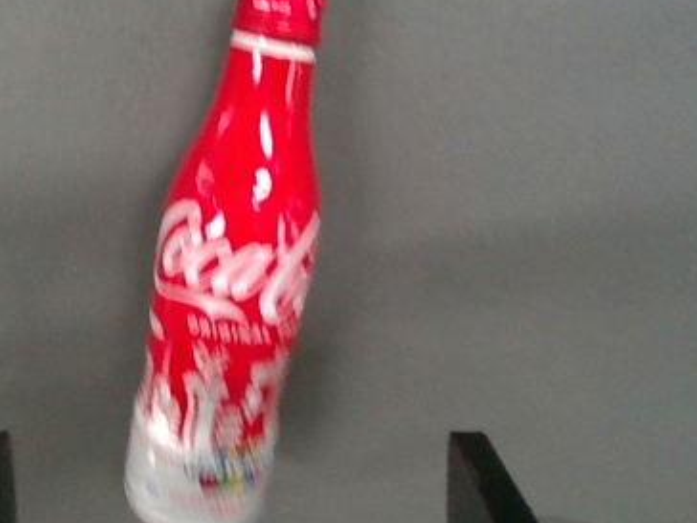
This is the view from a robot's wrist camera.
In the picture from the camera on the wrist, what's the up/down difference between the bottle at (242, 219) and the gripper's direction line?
up by 38 mm
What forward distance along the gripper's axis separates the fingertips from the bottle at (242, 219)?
64 mm
